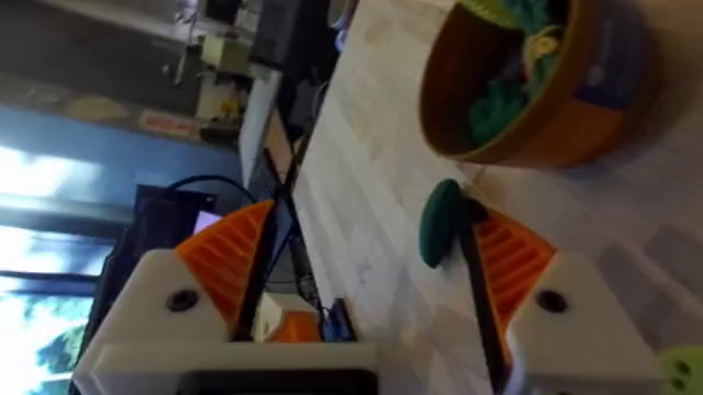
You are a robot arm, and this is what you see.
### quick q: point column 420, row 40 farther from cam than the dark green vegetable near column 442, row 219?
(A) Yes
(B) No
A

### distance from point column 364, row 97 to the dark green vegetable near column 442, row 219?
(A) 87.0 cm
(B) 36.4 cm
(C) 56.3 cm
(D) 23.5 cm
B

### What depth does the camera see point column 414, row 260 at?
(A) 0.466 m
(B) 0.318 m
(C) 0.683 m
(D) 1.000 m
A

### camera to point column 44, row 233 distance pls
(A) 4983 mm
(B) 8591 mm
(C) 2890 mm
C

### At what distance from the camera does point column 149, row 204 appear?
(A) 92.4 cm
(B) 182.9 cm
B

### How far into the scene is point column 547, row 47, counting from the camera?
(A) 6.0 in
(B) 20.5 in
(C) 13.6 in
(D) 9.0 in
D

